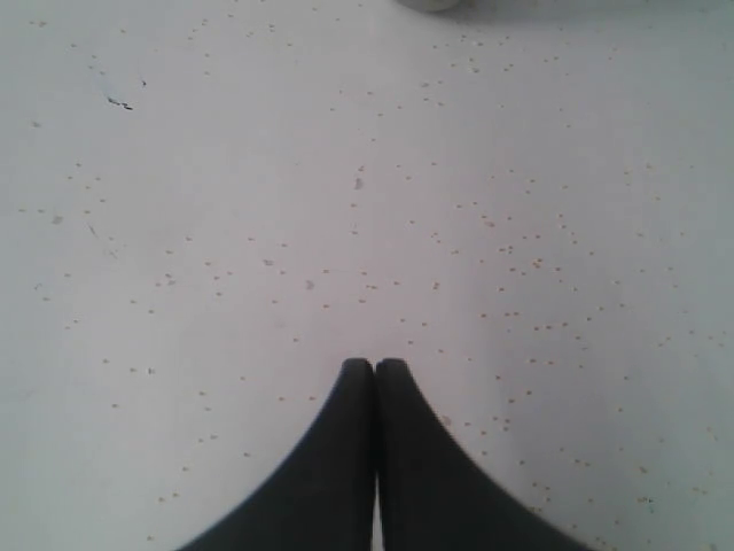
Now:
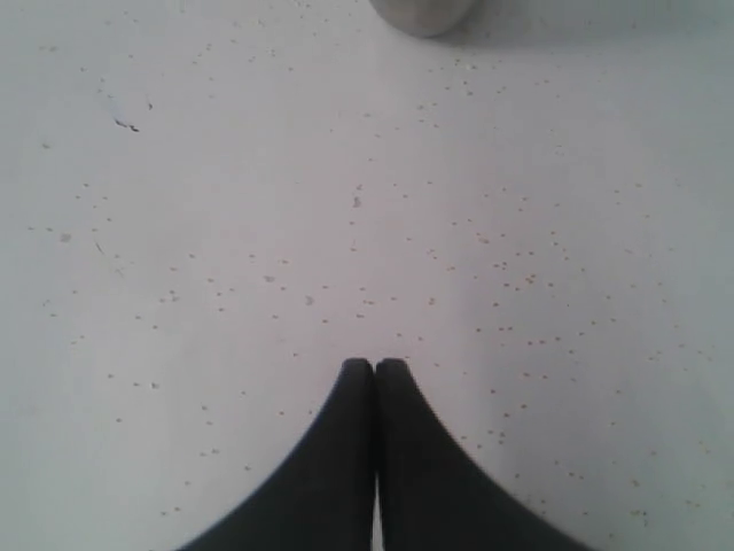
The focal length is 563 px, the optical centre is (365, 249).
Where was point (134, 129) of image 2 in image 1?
[127, 107]
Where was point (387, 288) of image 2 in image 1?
[389, 272]
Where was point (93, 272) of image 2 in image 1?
[87, 255]
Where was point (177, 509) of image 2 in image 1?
[175, 497]
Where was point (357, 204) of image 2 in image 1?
[359, 186]
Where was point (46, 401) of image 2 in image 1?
[40, 387]
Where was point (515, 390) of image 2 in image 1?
[521, 377]
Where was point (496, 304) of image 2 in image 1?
[501, 289]
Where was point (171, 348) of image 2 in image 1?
[168, 333]
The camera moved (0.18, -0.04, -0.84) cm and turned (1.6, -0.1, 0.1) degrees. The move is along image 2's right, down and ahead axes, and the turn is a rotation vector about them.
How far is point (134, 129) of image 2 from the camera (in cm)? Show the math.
Same point in image 1: (127, 107)
Lens distortion: small
Corrected for the turn = (127, 107) rotated by (-1.6, 0.1, -0.1) degrees = (129, 124)
Parallax in x = 129 - 134 = -5 px, too small to triangulate
Depth by eye ≈ 30.8 cm
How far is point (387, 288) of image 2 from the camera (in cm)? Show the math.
Same point in image 1: (389, 272)
Lens distortion: small
Corrected for the turn = (389, 272) rotated by (-1.6, 0.1, -0.1) degrees = (390, 288)
Parallax in x = 390 - 387 = 3 px, too small to triangulate
Depth by eye ≈ 29.2 cm
